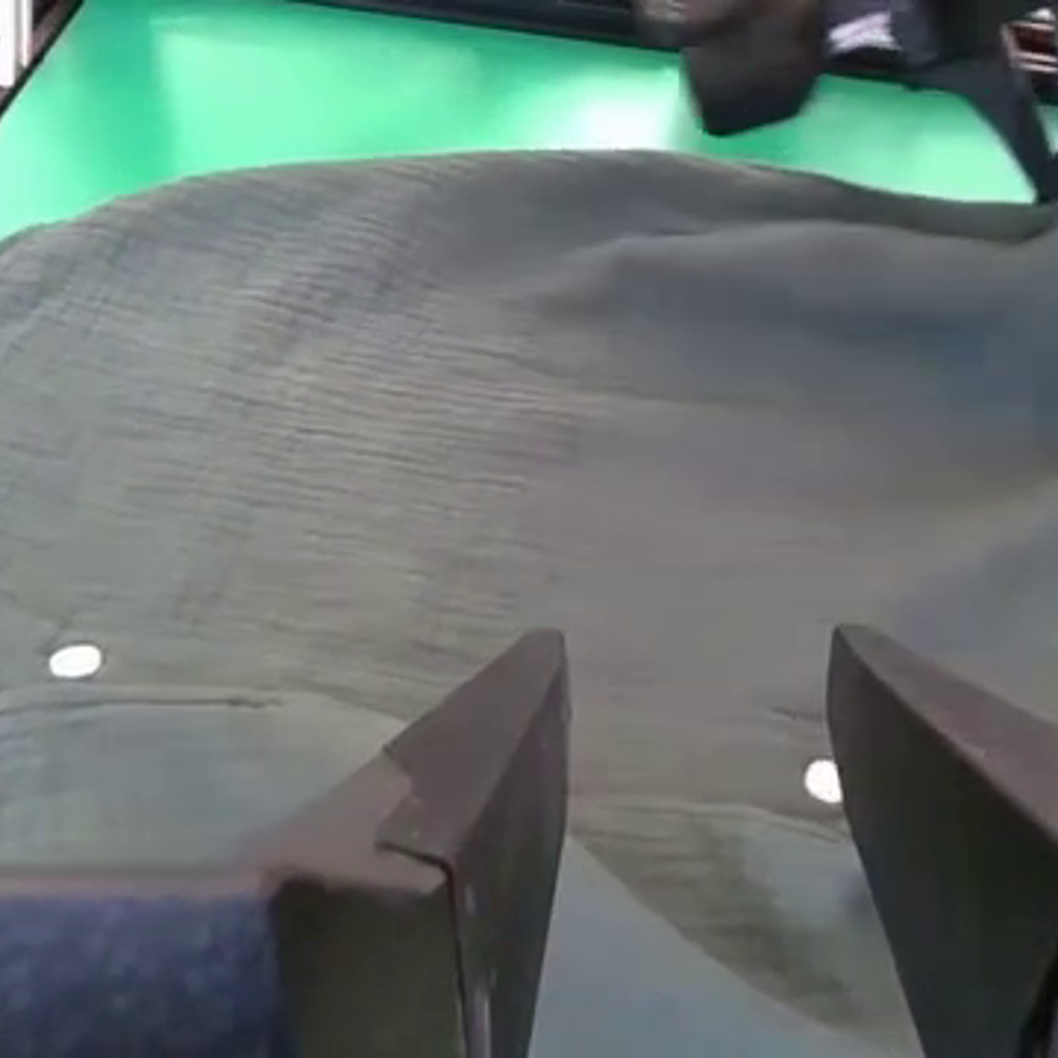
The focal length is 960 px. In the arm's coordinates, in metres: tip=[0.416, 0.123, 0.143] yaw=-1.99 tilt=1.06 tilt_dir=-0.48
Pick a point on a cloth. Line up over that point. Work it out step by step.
Cloth: at (324, 421)
Where the gripper would land: (576, 994)
Gap right in the image ~ -0.087 m
Gap up in the image ~ 0.170 m
Image right, in the arm's axes = (cos(yaw), sin(yaw)) = (cos(-1.99), sin(-1.99)) = (-0.407, -0.913)
Image up, in the arm's axes = (-sin(yaw), cos(yaw)) = (0.913, -0.407)
Move = gap right * image right + gap up * image up = -0.087 * (-0.407, -0.913) + 0.170 * (0.913, -0.407) = (0.191, 0.010) m
Goal = tip + move = (0.416, 0.123) + (0.191, 0.010) = (0.607, 0.133) m
Length of the move = sqrt(0.191**2 + 0.010**2) = 0.191 m
Lined up to begin with (within 0.02 m)? 0.191 >= 0.02, so no
